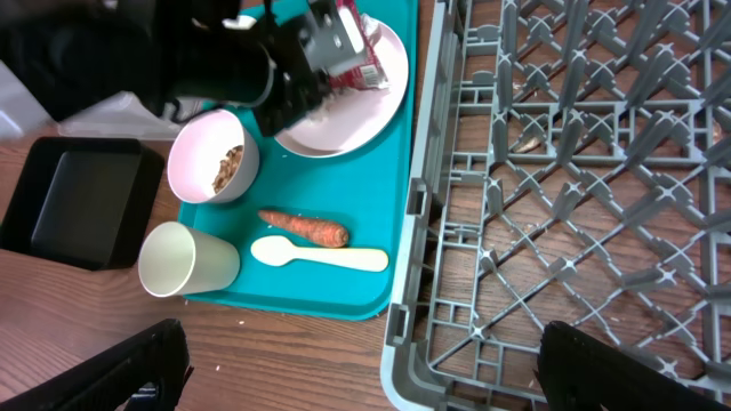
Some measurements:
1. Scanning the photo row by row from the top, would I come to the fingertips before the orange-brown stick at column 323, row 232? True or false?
False.
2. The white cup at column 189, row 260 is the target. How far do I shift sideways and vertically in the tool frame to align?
The alignment correction needed for the white cup at column 189, row 260 in the tool frame is 18.8 cm left and 15.0 cm down.
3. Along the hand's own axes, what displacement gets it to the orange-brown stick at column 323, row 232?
In the end effector's own frame, reaching the orange-brown stick at column 323, row 232 takes a move of 4.1 cm left, 11.6 cm down and 26.6 cm forward.
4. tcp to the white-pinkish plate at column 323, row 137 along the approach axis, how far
About 36.1 cm, forward only.
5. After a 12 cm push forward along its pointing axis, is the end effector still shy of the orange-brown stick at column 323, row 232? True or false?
true
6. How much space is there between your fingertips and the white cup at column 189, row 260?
Distance is 35.7 cm.
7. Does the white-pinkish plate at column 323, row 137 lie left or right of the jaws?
Left, as far as I can tell.
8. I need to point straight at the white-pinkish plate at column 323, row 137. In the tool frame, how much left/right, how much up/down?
It's 4.8 cm left and 4.0 cm down in the gripper's frame.
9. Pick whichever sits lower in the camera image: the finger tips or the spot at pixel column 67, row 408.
In the camera image, the spot at pixel column 67, row 408 appears lower than the finger tips.
